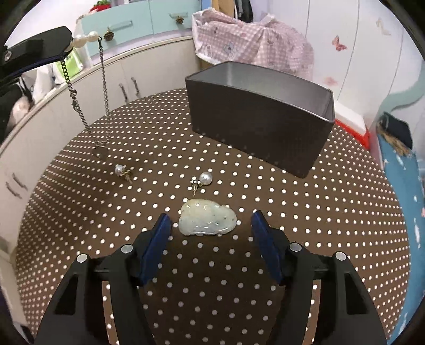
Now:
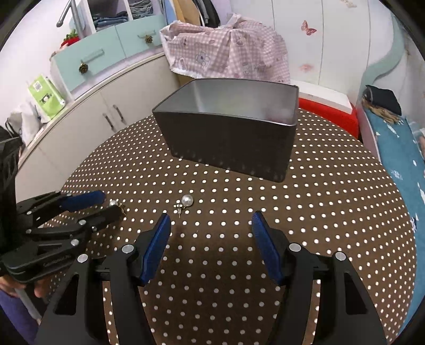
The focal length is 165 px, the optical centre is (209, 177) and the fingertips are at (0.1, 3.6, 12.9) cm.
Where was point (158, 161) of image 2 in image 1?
[177, 134]
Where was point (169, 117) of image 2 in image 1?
[202, 88]
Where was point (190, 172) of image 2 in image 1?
[211, 151]
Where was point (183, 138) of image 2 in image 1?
[210, 114]
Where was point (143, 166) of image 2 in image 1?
[159, 136]
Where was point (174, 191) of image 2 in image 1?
[191, 167]
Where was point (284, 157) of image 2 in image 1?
[312, 153]
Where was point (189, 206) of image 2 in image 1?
[206, 184]
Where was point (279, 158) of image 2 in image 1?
[307, 153]
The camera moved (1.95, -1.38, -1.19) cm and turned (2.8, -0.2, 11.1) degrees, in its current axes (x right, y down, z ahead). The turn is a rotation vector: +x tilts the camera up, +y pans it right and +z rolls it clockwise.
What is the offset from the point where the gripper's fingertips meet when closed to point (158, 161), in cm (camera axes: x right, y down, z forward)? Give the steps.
In image 1: (177, 134)
Lens distortion: too large to triangulate
Depth by eye ≈ 21.0 cm
Right of the camera ≈ -6.7 cm
Down from the camera ≈ -2.1 cm
Offset = (right, down, depth) − fingertips = (-6.7, -2.1, 21.0) − (0.1, 3.6, 12.9) = (-6.8, -5.7, 8.1) cm
Between the fingers? no
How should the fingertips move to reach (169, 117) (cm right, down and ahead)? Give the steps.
In image 1: (202, 88)
Lens distortion: large, but it mostly cancels out here
Corrected for the turn = (202, 88) rotated by (-2.8, 0.2, -11.1) degrees = (187, 101)
Parallax in x = 187 − 169 = 18 px
Pixels from centre = 187 − 209 = -22 px
Depth = (focal length × move right − pixels from centre × move ahead) ÷ parallax = (165 × 1.95 − (-22) × (-1.19)) ÷ 18 = (321.75 − 26.18) ÷ 18 = 295.57 ÷ 18 = 16.4 cm
Right of the camera ≈ -4.2 cm
Down from the camera ≈ -6.3 cm
Offset = (right, down, depth) − fingertips = (-4.2, -6.3, 16.4) − (0.1, 3.6, 12.9) = (-4.3, -9.9, 3.5) cm
Between the fingers? no
